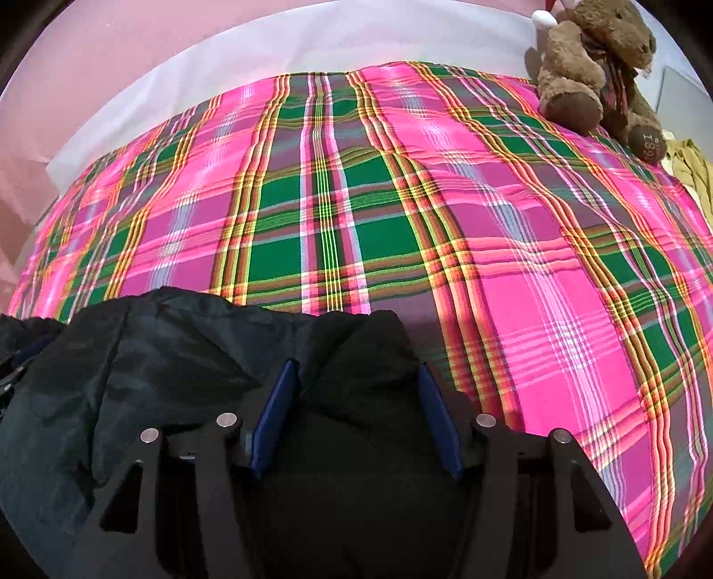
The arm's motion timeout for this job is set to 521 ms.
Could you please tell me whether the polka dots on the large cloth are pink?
It's plaid, not polka-dotted.
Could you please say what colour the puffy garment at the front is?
The puffy garment is black.
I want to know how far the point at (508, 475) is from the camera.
Around 51 mm
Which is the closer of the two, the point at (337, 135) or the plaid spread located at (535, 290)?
The plaid spread located at (535, 290)
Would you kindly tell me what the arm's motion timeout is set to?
The motion timeout is set to 521 ms.
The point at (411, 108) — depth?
Around 294 mm
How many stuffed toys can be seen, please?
One.
